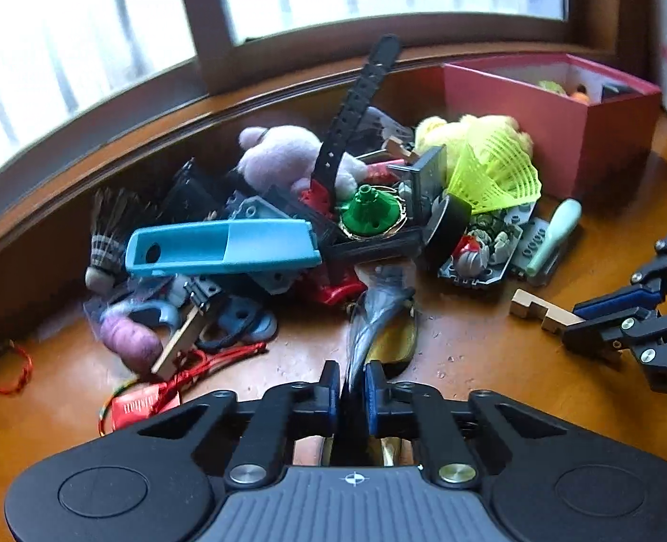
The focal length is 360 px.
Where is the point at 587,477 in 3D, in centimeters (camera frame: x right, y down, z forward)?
(4.6, 3.8, 4.5)

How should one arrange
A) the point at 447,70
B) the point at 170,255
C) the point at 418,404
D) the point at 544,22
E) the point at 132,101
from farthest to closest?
the point at 544,22
the point at 132,101
the point at 447,70
the point at 170,255
the point at 418,404

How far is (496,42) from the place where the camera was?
430mm

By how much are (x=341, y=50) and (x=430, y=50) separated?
0.111 m

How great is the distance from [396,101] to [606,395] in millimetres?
332

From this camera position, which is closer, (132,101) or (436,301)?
(436,301)

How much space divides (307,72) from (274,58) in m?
0.057

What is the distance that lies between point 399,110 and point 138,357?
336 millimetres

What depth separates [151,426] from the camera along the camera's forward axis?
76mm

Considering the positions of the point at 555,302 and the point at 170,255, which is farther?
the point at 170,255

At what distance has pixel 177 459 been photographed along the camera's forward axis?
0.061 meters

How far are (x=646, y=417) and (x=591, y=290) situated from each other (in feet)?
0.319

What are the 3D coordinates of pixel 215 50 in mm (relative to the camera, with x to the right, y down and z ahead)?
(-134, -247, 327)

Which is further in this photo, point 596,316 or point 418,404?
point 596,316

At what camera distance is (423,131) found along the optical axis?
0.271 meters

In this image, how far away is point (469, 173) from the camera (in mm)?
214

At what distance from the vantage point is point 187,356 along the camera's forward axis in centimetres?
21.0

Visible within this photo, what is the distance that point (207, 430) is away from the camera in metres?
0.075

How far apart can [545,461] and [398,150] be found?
28.2 cm

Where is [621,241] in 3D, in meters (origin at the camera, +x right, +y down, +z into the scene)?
(0.234, -0.027, 0.221)

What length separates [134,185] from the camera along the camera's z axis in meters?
0.277

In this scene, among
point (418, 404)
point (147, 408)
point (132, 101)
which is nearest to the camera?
point (418, 404)

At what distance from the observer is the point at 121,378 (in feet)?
0.692
